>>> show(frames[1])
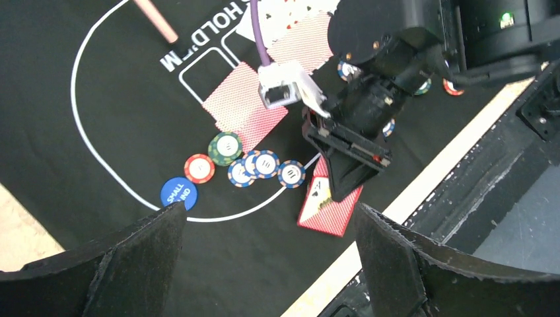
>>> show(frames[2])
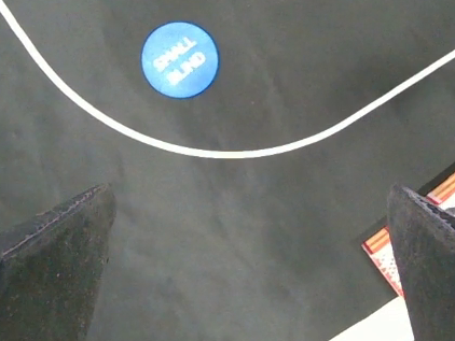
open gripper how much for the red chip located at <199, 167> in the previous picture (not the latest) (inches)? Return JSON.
{"value_in": 1.6}
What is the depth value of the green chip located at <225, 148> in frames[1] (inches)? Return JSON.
{"value_in": 15.0}
